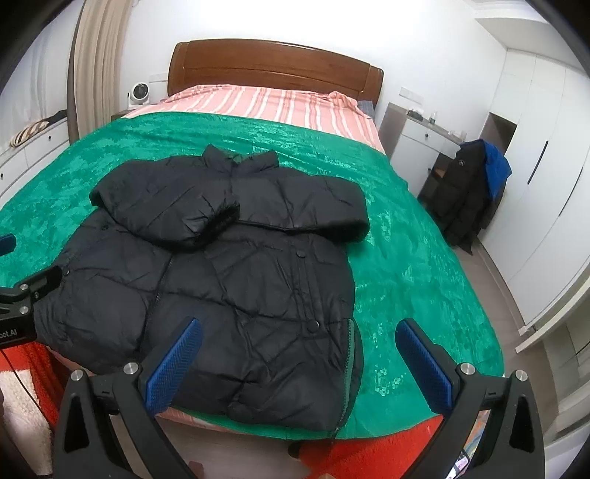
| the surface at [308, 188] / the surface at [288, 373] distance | 14.1 in |
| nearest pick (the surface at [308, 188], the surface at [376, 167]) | the surface at [308, 188] |
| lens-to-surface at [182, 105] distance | 43.7 in |
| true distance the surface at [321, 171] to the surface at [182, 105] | 46.6 in |
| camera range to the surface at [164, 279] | 9.9 in |
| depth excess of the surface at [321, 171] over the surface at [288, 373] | 18.1 in |
